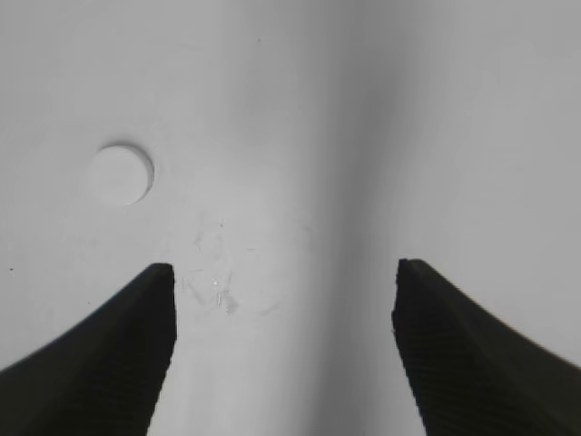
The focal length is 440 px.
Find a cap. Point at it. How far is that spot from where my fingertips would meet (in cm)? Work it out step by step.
Where the fingertips would meet: at (288, 295), depth ≈ 12.1 cm
Cap: at (121, 174), depth ≈ 29.7 cm
Forward = object depth − fingertip depth = 29.7 − 12.1 = 17.6 cm
Right of the fingertips ≈ -11.3 cm
Down from the fingertips ≈ -4.3 cm
Distance = √(forward² + right² + down²) = √(17.6² + (-11.3)² + (-4.3)²) = 21.4 cm
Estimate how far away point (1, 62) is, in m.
0.282
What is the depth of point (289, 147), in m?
0.296
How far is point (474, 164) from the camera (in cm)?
29.9
